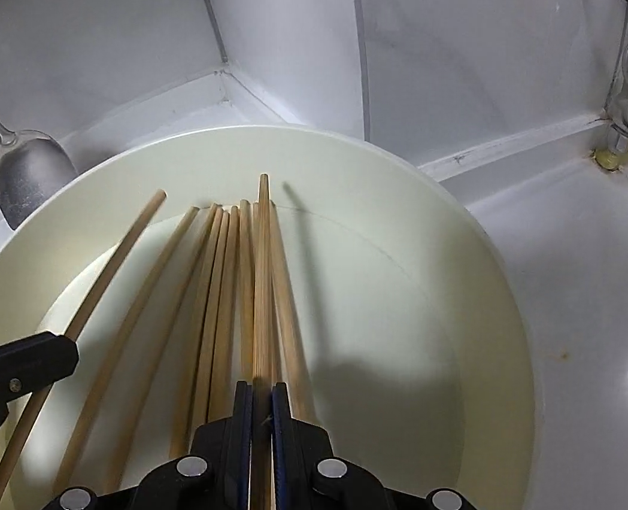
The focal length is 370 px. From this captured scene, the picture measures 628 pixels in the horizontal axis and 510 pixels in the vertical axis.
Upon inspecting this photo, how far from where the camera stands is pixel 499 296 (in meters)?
0.13

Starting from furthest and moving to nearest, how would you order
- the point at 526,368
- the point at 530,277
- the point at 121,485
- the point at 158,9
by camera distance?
the point at 158,9 > the point at 530,277 > the point at 121,485 > the point at 526,368

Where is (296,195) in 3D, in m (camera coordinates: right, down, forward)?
(-0.010, -0.036, 0.220)

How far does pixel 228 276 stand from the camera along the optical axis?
196 mm

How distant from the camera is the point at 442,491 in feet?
0.21

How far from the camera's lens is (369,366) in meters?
0.17

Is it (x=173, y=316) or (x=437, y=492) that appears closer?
(x=437, y=492)

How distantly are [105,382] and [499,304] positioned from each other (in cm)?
19.3

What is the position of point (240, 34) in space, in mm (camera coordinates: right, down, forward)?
(-56, -201, 284)

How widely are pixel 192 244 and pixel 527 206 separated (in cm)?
24.9

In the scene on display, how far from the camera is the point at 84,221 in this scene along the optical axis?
20.7 cm

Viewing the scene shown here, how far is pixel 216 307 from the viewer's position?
0.604 feet

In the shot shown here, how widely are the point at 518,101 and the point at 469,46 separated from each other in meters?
0.08

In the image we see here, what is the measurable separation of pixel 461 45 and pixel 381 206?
0.351 feet

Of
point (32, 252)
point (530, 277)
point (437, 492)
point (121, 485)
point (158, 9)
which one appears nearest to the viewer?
point (437, 492)

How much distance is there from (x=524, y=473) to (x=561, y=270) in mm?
181

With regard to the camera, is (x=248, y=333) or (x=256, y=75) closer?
(x=248, y=333)

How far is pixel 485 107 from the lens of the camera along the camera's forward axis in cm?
21.2

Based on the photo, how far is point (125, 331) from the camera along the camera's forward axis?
0.602ft

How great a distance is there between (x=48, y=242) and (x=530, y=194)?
14.02 inches

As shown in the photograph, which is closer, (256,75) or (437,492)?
(437,492)

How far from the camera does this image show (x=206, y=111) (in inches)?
15.07

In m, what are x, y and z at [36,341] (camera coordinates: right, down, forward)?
(-0.110, 0.031, 0.113)
